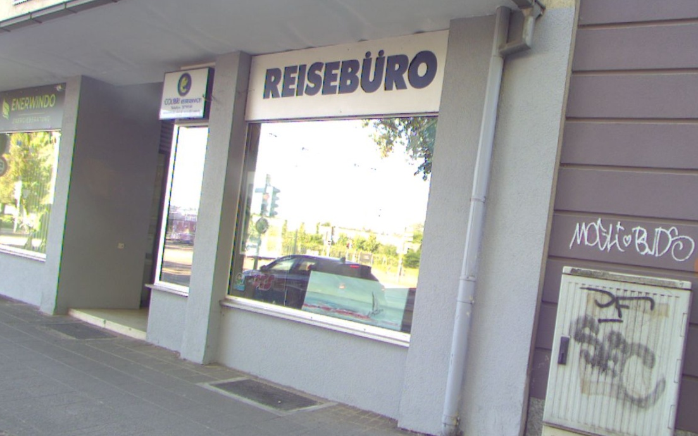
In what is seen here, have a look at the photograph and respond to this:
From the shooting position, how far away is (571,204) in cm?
419

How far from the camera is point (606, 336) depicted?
12.0 feet

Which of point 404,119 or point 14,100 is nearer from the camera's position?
point 404,119

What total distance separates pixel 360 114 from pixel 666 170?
270 centimetres

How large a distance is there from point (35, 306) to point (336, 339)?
5963 mm

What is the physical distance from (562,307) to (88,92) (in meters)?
7.35

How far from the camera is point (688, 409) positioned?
362 centimetres

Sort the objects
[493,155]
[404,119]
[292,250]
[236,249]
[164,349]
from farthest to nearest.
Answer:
[292,250] → [164,349] → [236,249] → [404,119] → [493,155]

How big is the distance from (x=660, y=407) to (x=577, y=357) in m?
0.55

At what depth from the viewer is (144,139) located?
9679mm

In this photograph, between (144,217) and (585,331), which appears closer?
(585,331)

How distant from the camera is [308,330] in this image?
230 inches

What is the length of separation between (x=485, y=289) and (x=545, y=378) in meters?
0.74

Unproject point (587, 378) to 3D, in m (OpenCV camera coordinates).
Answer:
(1.48, 0.95, 3.69)

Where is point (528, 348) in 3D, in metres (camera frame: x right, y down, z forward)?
(1.24, 0.86, 4.17)

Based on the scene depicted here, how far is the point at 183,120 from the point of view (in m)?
7.25

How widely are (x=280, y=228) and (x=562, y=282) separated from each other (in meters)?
3.05

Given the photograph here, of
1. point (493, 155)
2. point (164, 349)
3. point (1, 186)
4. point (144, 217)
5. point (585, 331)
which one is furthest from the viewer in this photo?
point (1, 186)

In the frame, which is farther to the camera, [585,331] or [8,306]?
[8,306]

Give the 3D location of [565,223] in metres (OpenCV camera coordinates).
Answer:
(1.50, 0.03, 4.21)

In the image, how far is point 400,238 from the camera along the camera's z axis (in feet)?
31.9

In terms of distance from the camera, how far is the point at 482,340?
4.41 m

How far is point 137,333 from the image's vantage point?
25.4 feet
